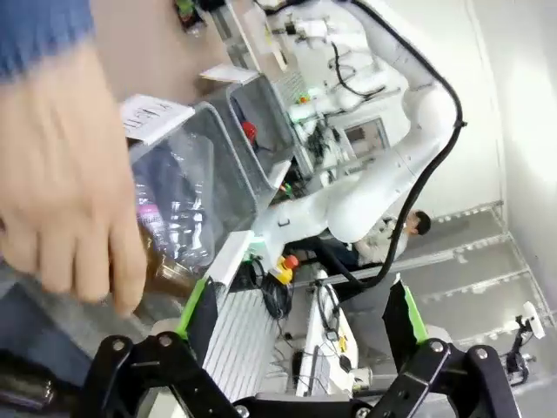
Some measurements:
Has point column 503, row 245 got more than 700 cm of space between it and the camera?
No.
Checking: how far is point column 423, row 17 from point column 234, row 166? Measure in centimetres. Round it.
It comes to 292 cm.
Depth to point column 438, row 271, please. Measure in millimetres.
Maybe 3147 mm.
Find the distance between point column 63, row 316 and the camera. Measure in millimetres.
I'd estimate 260 mm.
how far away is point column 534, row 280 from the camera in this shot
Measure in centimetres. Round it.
244 cm.
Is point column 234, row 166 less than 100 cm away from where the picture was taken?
Yes.
